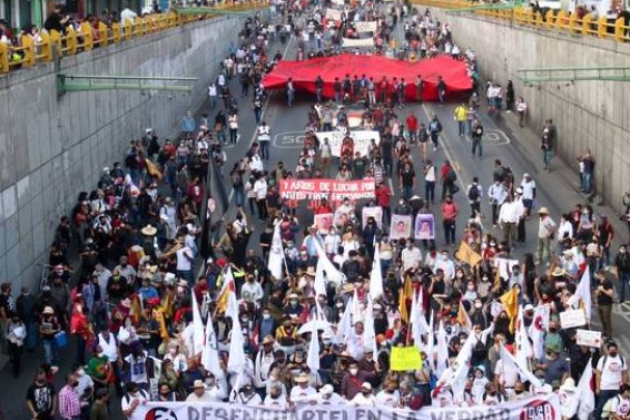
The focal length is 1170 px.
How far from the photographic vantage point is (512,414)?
16.6 meters

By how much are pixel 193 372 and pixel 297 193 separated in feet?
43.6

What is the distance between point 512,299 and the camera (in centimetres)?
2132

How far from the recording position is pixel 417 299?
66.0 feet

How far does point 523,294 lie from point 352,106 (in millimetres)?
27716

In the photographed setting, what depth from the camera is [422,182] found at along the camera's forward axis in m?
35.6

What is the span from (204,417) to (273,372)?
126 centimetres

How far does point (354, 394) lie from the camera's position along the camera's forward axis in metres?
17.1

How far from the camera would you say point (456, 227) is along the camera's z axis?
30862 millimetres

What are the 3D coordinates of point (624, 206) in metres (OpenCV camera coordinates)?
(8.29, -0.09, 30.99)

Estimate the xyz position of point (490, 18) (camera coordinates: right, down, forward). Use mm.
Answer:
(9098, -9937, 60136)

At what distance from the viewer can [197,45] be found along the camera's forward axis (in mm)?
56953

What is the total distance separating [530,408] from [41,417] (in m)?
6.94

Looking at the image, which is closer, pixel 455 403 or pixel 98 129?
pixel 455 403

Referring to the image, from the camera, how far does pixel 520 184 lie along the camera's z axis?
3494 cm

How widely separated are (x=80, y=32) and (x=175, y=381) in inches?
665

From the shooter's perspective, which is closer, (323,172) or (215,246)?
(215,246)

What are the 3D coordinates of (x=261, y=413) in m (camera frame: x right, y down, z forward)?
(-0.76, 2.89, 16.60)

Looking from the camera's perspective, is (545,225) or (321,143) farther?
(321,143)

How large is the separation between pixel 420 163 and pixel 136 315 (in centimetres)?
1923

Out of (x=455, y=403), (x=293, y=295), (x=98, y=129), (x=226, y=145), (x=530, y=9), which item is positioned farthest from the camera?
(x=530, y=9)

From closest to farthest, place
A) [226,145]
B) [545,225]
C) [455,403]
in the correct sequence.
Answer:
[455,403] → [545,225] → [226,145]

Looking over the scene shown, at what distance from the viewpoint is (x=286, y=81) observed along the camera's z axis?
52216mm
